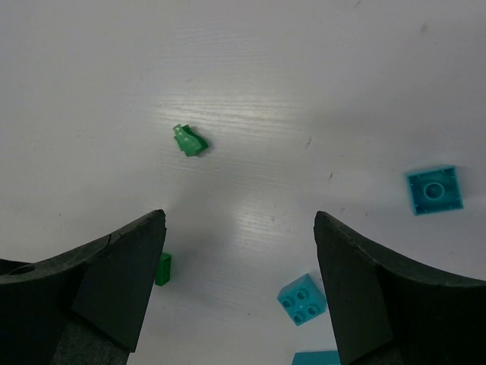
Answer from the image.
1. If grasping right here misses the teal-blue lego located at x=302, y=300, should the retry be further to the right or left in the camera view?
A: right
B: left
A
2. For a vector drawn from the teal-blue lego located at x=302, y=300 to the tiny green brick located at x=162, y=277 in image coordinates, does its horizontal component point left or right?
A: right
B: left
B
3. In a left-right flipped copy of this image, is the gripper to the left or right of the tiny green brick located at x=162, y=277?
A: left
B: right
A
